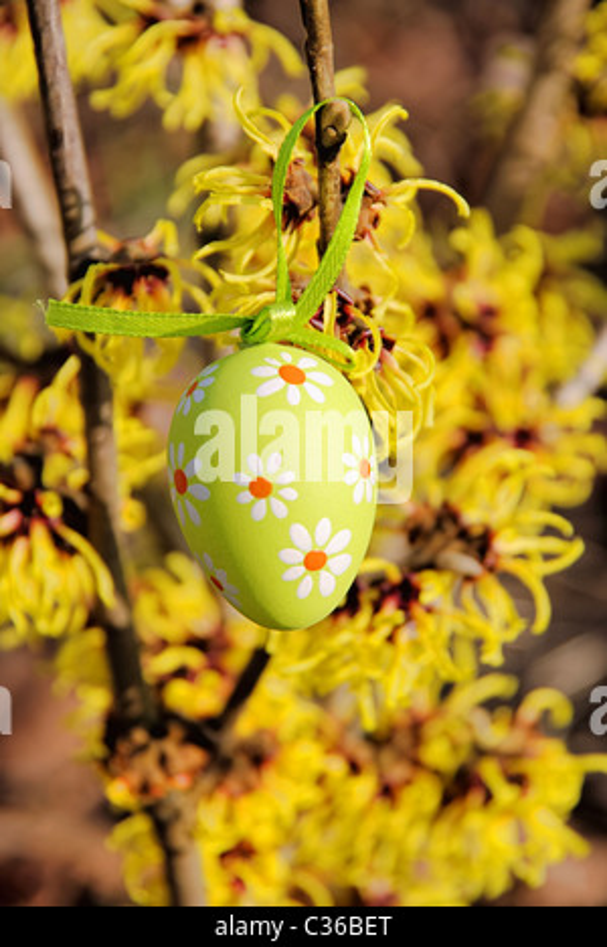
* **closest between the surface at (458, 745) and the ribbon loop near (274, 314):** the ribbon loop near (274, 314)
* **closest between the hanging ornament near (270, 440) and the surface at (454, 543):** the hanging ornament near (270, 440)
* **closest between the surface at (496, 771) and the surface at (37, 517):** the surface at (37, 517)
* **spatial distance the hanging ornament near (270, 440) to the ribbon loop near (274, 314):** 2.1 centimeters
